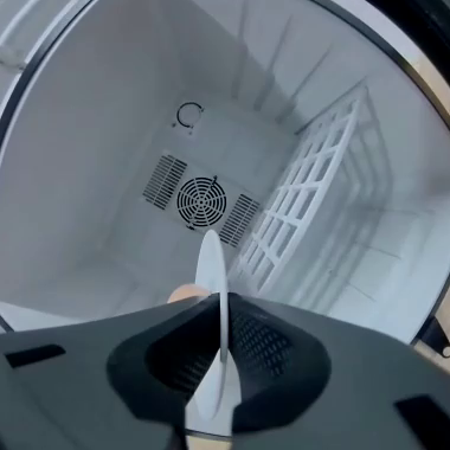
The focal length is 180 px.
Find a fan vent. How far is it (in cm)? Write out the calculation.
Location: (203, 199)
Edges: (188, 180), (214, 223)
Size in pixels = √((214 - 188)² + (223 - 180)²) = 50 px
Real size ≈ 8.3 cm
Distance = focal length × real size / size in pixels = 180 × 8.3 / 50 = 29.9 cm
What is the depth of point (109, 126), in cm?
18.5
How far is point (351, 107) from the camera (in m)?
0.139
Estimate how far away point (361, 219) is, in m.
0.264
